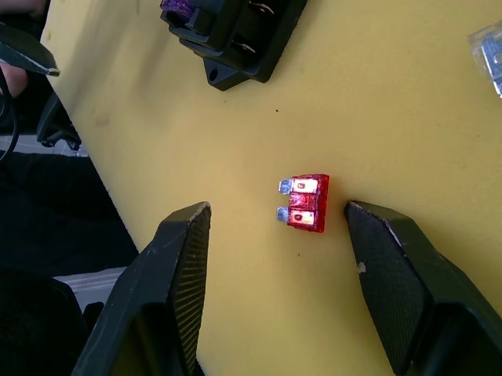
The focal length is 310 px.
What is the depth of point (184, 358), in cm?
6.6
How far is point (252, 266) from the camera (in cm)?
11.9
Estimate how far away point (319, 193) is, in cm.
9.8
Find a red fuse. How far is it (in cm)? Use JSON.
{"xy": [307, 189], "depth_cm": 10.0}
